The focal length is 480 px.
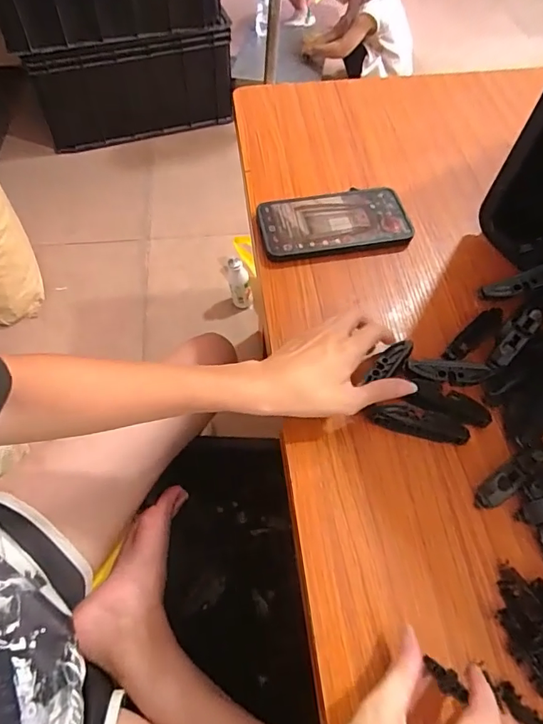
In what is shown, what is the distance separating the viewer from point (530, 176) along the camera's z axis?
0.497 metres

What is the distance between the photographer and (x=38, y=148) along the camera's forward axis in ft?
5.299

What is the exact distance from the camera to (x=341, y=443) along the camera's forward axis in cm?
40.8

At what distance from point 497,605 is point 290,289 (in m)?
0.313

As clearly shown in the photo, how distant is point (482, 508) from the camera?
0.384 metres

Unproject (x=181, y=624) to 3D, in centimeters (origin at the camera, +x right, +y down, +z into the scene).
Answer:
(-12.7, 36.3, 69.7)

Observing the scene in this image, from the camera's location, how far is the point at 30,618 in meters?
0.448

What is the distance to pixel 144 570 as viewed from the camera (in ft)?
1.918

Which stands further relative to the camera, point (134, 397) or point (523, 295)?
point (523, 295)

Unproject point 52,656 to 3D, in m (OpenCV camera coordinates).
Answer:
(-0.201, 0.265, 0.450)

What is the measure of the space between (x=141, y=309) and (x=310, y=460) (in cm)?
92.9

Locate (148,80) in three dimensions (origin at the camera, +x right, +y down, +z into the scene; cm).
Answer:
(-40.3, -92.5, 147.4)

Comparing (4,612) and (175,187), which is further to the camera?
(175,187)

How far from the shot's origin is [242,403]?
1.187 ft

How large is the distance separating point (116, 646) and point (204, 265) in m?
0.973

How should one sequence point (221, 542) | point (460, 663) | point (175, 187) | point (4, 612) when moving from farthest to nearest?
point (175, 187) → point (221, 542) → point (4, 612) → point (460, 663)

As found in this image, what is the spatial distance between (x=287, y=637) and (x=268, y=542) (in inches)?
4.88

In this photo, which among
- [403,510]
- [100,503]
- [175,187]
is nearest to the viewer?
[403,510]

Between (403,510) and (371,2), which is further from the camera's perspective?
(371,2)

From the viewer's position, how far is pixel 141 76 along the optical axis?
1459mm

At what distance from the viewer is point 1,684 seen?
1.320 feet

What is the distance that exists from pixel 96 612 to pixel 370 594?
346 millimetres

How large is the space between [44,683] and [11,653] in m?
0.043
